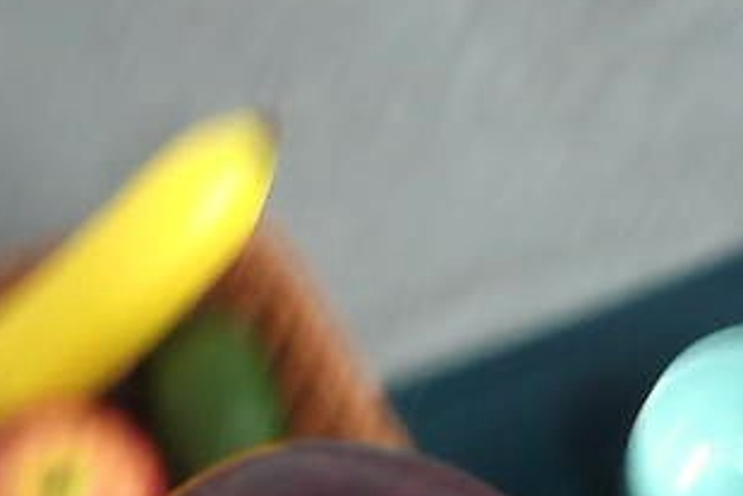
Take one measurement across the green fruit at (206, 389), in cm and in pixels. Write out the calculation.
Physical span ≈ 4.6 cm
Edges: (151, 412), (269, 363)
Apparent span = √((269 − 151)² + (412 − 363)²) = 128 px
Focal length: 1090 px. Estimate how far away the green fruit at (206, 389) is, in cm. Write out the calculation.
Distance = focal length × physical span ÷ apparent span = 1090 × 4.6 ÷ 128 = 39.2 cm
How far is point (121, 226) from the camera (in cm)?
35.6
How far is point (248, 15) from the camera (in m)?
0.54
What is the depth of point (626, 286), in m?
0.49
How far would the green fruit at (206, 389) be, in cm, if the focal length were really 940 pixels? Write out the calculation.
Distance = focal length × physical span ÷ apparent span = 940 × 4.6 ÷ 128 = 33.8 cm
